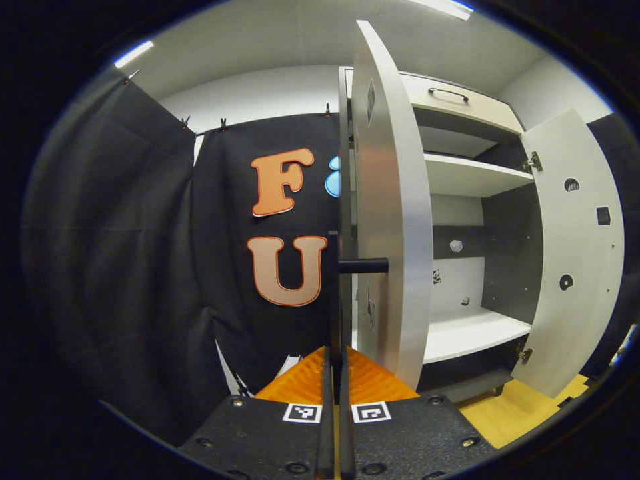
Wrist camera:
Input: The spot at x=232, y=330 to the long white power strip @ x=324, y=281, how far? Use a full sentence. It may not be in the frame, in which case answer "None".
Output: None
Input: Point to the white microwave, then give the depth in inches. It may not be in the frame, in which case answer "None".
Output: None
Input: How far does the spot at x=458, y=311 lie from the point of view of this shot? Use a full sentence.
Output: From the look of it, the spot at x=458, y=311 is 24.4 inches from the camera.
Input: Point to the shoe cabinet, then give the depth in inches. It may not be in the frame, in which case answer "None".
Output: x=478, y=177, 15.6 inches
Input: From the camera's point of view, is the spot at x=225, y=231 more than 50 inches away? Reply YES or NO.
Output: NO
